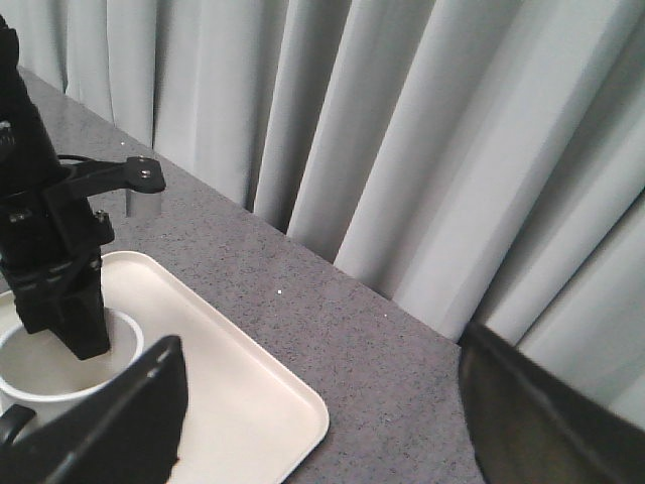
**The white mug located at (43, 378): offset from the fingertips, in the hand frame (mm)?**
left 208 millimeters, down 161 millimeters, forward 208 millimeters

